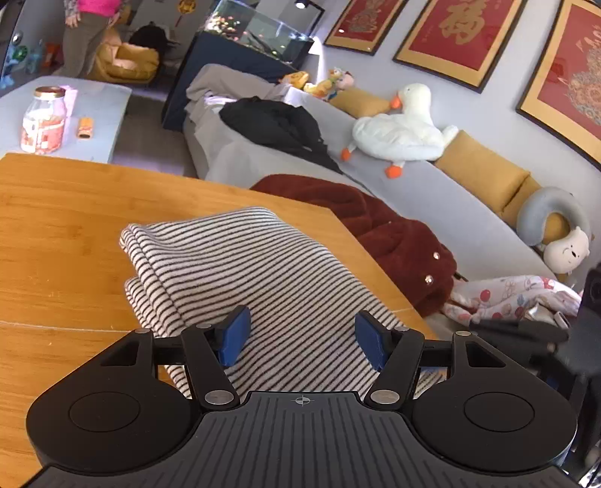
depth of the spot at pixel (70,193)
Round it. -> I'd estimate 23 centimeters.
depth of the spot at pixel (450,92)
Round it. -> I'd estimate 119 centimeters.
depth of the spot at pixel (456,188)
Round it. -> I'd estimate 99 centimeters.
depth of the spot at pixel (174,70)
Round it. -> I'd estimate 332 centimeters.
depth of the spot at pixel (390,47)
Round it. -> I'd estimate 150 centimeters.
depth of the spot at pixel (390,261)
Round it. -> I'd estimate 49 centimeters.
